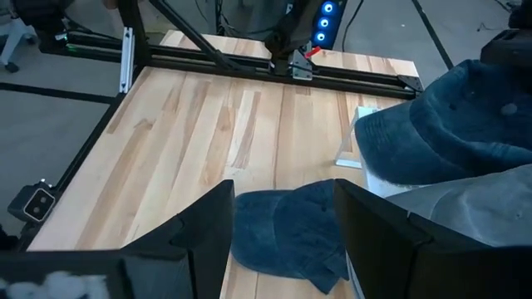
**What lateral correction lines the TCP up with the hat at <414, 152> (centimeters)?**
17.1 right

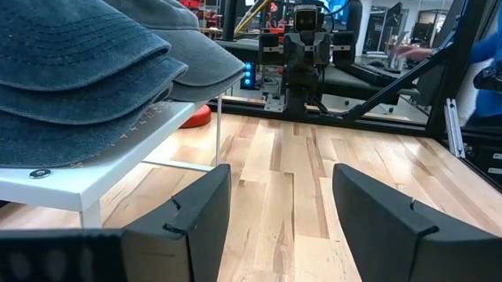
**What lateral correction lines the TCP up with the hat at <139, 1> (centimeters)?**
12.2 left

